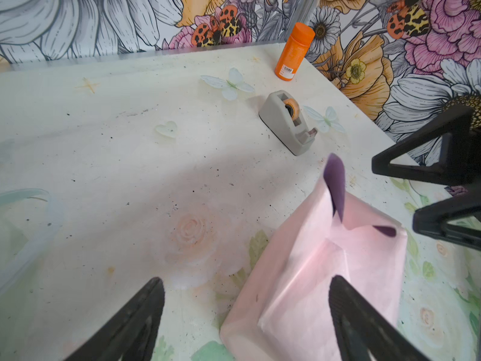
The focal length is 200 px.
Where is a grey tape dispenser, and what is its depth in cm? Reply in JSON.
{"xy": [290, 123], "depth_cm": 37.8}
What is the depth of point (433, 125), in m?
0.168
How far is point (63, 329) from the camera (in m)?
0.177
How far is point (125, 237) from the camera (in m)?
0.229
